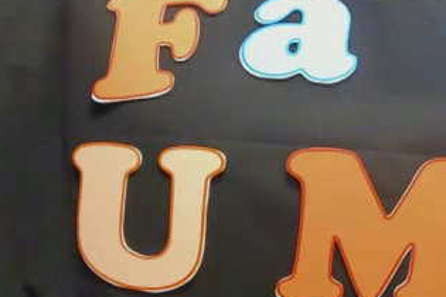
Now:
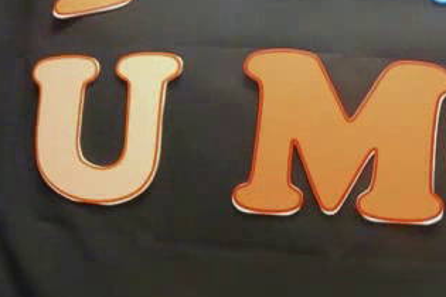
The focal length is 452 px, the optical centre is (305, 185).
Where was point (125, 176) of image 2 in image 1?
[170, 266]
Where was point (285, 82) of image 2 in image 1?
[326, 181]
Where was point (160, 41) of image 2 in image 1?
[202, 133]
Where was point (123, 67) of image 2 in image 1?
[166, 159]
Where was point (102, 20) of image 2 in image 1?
[142, 107]
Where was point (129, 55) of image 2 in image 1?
[172, 148]
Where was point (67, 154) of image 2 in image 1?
[111, 242]
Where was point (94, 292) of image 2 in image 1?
out of view
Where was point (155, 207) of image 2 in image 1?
[198, 295]
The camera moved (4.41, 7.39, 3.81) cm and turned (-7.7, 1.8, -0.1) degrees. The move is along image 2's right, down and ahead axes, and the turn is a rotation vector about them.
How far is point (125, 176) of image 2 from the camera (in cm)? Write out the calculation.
In image 1: (170, 266)
Lens distortion: too large to triangulate
Estimated depth ~ 74.2 cm
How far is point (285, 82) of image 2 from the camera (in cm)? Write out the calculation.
In image 1: (326, 181)
Lens distortion: too large to triangulate
Estimated depth ~ 72.1 cm
